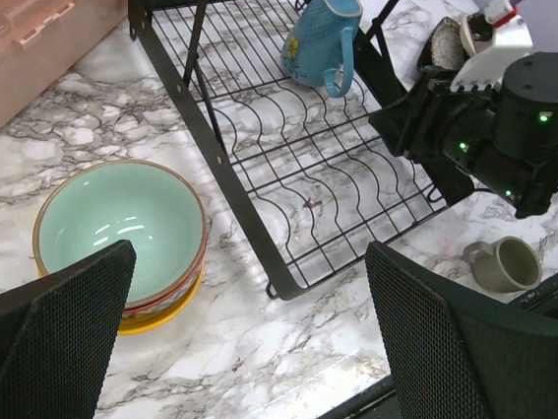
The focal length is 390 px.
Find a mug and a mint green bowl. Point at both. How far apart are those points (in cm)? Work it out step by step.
Mug: at (505, 265), depth: about 49.9 cm
Mint green bowl: at (138, 201), depth: about 30.8 cm
Offset in the image plane: about 42.3 cm
Depth offset = 49.9 - 30.8 = 19.1 cm
Total distance = sqrt(offset in the image plane^2 + depth offset^2) = sqrt(42.3^2 + 19.1^2) = 46.4 cm
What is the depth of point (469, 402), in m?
0.075
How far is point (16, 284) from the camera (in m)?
0.341
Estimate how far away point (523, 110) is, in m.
0.272
